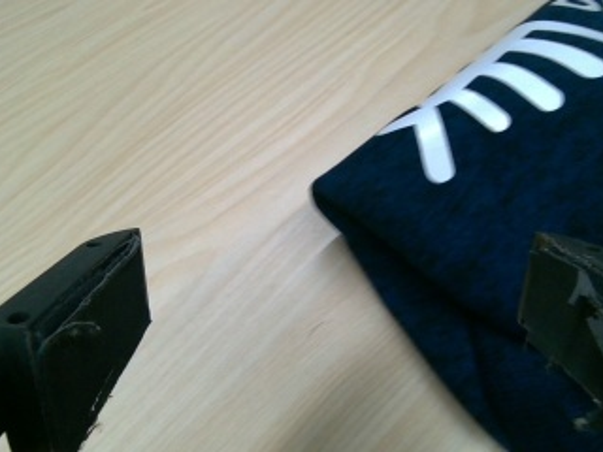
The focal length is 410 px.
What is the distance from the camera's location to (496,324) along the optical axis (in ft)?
0.48

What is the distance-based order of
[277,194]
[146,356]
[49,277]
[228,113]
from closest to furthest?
[49,277] → [146,356] → [277,194] → [228,113]

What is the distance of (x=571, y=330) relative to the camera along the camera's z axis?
7.9 cm

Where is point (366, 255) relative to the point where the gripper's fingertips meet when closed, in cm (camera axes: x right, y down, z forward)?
(2.0, 0.5, 6.2)

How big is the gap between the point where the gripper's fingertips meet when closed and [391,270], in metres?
0.06

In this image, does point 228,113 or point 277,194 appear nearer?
point 277,194

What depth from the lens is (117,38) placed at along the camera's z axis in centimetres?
28.0

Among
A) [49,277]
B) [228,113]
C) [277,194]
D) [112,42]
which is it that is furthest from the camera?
[112,42]

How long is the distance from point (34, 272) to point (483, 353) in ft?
0.66

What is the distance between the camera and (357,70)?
0.24 metres

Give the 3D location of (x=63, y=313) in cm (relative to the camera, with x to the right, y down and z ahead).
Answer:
(-3.8, 1.4, 6.4)

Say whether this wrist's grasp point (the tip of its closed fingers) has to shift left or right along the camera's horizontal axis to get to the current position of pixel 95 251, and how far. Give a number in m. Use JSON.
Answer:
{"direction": "left", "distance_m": 0.049}

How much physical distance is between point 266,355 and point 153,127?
0.482ft

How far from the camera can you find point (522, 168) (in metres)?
0.16

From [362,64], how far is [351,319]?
154mm

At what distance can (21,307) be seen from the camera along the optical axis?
0.06 m

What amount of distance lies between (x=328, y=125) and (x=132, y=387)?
0.16 m

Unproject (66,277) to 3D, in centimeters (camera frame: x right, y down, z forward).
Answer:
(-4.1, 0.9, 7.0)

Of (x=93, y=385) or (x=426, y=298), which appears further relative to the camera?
(x=426, y=298)

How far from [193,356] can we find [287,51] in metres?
0.19

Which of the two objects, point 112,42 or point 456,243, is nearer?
point 456,243

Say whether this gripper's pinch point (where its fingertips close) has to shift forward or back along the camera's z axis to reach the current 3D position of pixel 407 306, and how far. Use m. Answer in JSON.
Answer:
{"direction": "forward", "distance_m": 0.050}

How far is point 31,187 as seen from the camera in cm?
22.0

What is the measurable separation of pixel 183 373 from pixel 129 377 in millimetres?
23

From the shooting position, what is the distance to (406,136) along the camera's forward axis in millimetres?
173

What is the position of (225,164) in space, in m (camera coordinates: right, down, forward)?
(-0.040, -0.032, 0.216)

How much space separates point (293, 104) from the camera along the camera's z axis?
0.23m
